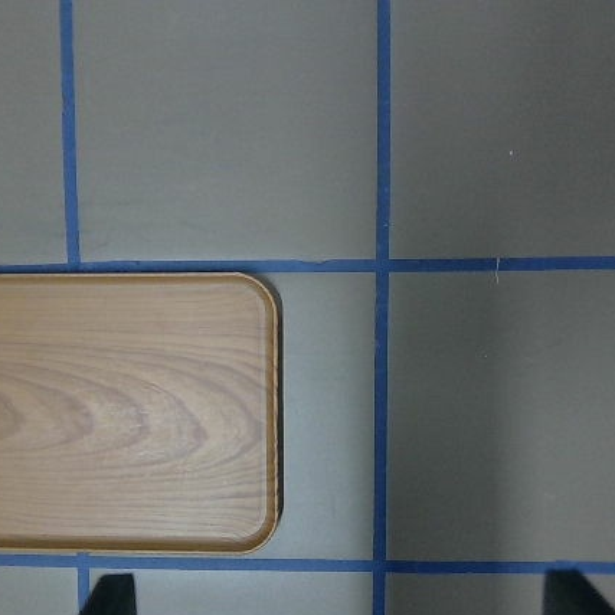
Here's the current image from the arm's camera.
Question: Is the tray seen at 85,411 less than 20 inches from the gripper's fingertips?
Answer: yes

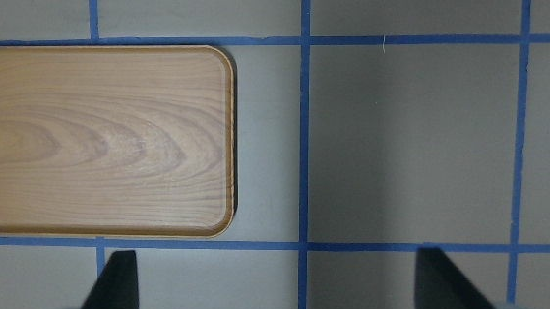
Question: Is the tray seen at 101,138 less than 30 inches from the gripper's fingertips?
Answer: yes

